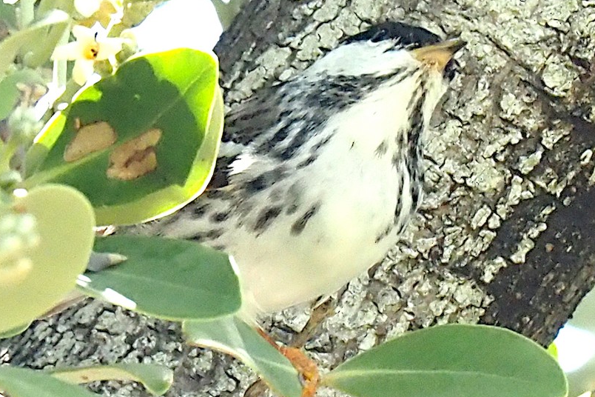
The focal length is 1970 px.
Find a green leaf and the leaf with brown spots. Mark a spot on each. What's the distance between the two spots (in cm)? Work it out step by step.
Green leaf: at (452, 371), depth: about 46.1 cm
Leaf with brown spots: at (136, 137), depth: about 44.0 cm
Difference across the image: about 9.0 cm
Depth difference = 46.1 - 44.0 = 2.1 cm
Distance = sqrt(difference across the image^2 + depth difference^2) = sqrt(9.0^2 + 2.1^2) = 9.2 cm
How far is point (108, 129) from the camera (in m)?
0.439
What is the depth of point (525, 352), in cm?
45.9
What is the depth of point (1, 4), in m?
0.461
